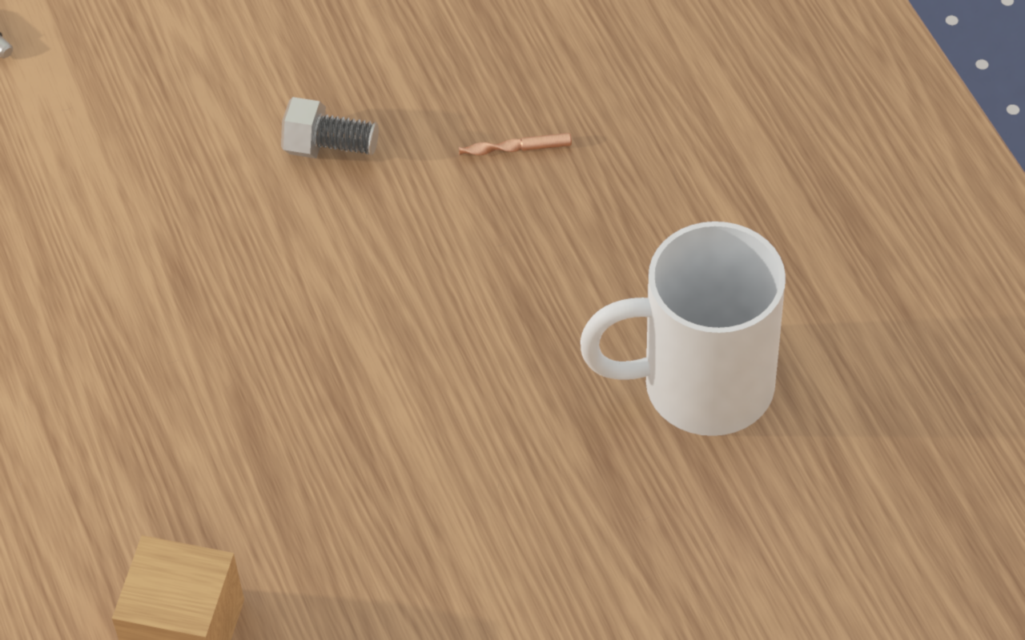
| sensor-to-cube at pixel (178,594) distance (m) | 1.35 |
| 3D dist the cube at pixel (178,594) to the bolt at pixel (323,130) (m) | 0.32 |
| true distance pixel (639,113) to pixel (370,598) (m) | 0.36 |
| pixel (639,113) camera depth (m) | 1.58 |
